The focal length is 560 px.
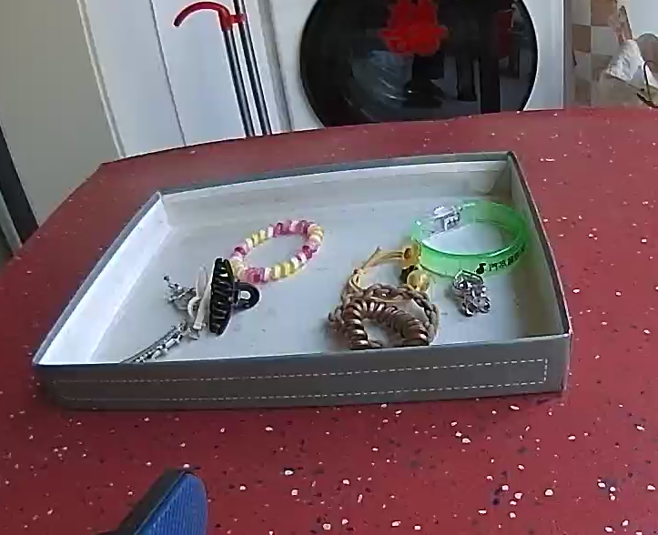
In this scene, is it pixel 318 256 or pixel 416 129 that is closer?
pixel 318 256

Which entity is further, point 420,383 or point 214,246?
point 214,246

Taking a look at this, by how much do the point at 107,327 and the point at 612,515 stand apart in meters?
0.324

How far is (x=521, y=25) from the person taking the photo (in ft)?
3.374

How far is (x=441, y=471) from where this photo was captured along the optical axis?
224mm

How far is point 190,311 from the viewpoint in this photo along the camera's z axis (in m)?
0.341

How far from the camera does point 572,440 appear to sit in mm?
220

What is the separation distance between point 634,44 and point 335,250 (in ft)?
2.585

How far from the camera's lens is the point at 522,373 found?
0.239 m

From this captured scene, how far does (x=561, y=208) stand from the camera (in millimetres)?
383

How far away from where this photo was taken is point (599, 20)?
104.8 centimetres

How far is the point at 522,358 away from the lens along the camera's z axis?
9.19 inches

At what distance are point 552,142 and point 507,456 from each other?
1.161 feet

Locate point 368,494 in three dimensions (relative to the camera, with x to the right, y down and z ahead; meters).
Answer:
(0.014, 0.096, 0.223)

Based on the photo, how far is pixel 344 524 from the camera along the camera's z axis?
0.698 feet

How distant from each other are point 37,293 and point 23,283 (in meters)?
0.041

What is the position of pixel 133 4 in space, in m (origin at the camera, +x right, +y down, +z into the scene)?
(-0.426, -0.542, 1.024)

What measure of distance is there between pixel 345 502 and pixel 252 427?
0.221 ft

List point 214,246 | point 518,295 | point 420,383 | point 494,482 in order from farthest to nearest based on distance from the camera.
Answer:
point 214,246 → point 518,295 → point 420,383 → point 494,482

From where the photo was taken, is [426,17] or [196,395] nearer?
[196,395]

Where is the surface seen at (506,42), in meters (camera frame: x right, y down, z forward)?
(0.347, -0.474, 1.052)

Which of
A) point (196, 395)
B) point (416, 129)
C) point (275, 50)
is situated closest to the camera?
point (196, 395)

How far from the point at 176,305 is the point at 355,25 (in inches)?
35.08
